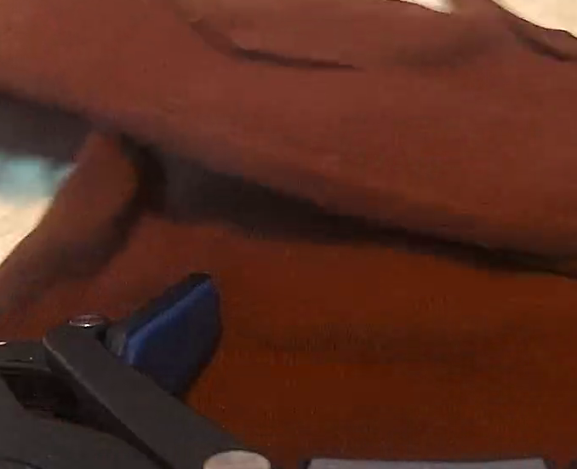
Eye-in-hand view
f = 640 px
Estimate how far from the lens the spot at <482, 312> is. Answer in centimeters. 18.4 cm.
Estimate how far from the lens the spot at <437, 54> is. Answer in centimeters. 28.7 cm.
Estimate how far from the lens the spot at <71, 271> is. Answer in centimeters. 15.3 cm.
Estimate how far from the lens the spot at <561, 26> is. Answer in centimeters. 40.0 cm.
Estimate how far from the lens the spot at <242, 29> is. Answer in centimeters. 25.4 cm.
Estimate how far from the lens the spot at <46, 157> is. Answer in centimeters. 18.3 cm.
